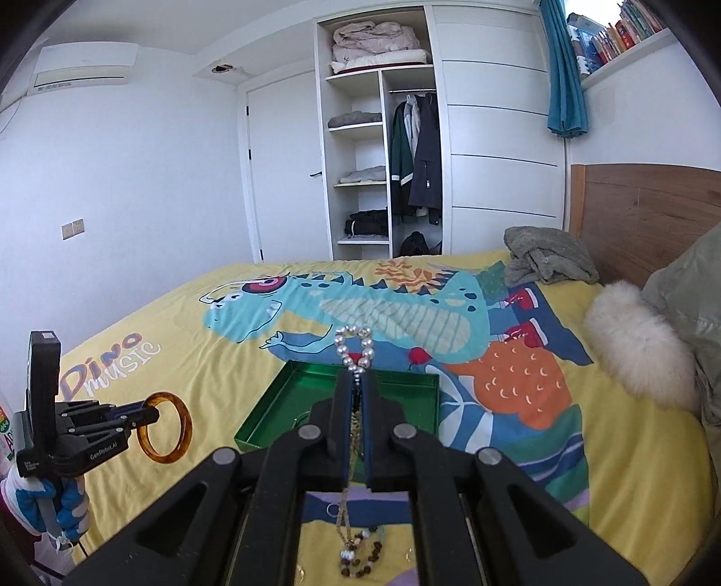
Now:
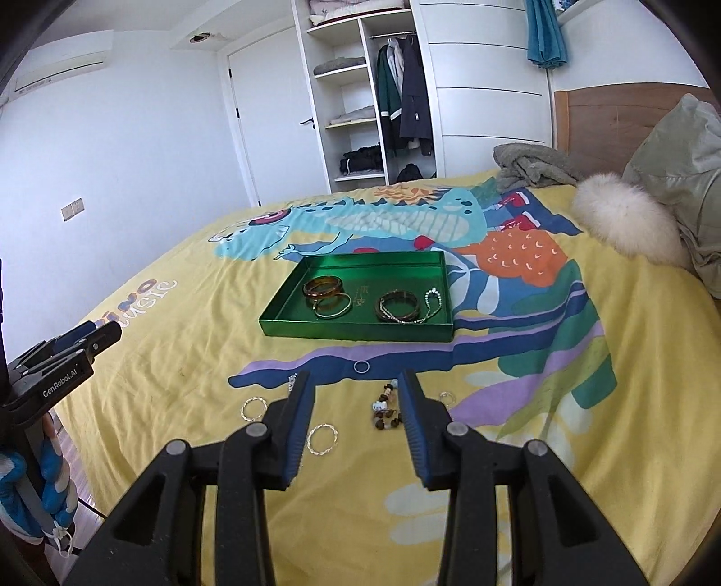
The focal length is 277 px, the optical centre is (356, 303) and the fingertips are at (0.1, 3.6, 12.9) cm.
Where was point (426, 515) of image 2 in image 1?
out of view
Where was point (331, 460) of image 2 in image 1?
out of view
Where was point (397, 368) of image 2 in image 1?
[370, 518]
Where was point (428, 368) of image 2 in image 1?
[402, 520]
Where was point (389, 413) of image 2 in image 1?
[356, 562]
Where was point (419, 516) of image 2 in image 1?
out of view
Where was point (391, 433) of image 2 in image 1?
[356, 581]
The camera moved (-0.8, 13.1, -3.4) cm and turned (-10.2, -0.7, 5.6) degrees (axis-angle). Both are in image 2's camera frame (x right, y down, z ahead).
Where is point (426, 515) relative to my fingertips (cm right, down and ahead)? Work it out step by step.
Match in image 1: out of view, so can't triangulate
Estimated depth ≈ 19.2 cm
Right of the camera ≈ 6.4 cm
Down from the camera ≈ 19.4 cm
Offset = (right, down, depth) − fingertips = (6.4, 19.4, 19.2) − (0.1, 3.6, 12.9) = (6.3, 15.8, 6.3) cm
Between the fingers? no
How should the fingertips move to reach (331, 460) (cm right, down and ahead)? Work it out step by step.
Match in image 1: out of view, so can't triangulate
Estimated depth ≈ 26.1 cm
Right of the camera ≈ -2.7 cm
Down from the camera ≈ 16.8 cm
Offset = (right, down, depth) − fingertips = (-2.7, 16.8, 26.1) − (0.1, 3.6, 12.9) = (-2.8, 13.2, 13.2) cm
Between the fingers? no
